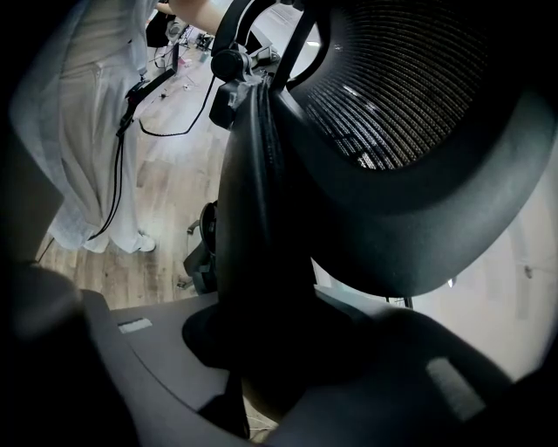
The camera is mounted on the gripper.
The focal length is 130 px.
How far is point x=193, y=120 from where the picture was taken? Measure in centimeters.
approx. 120.6 cm
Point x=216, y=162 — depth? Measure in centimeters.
approx. 124.2 cm
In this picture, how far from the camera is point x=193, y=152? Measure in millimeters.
approx. 1089 mm
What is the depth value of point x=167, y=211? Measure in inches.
approx. 31.0 in
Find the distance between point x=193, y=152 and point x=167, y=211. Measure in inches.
approx. 27.3 in
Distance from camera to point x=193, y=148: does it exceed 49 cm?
yes
